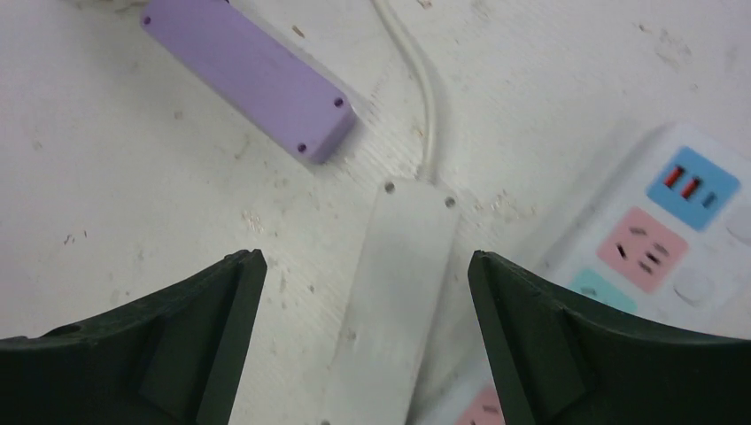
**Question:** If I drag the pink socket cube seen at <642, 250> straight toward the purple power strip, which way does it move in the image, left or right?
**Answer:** Left.

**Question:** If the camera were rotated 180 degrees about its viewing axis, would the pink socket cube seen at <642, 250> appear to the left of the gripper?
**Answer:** Yes.

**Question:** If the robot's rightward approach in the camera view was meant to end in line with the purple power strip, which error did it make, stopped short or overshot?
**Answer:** Overshot.

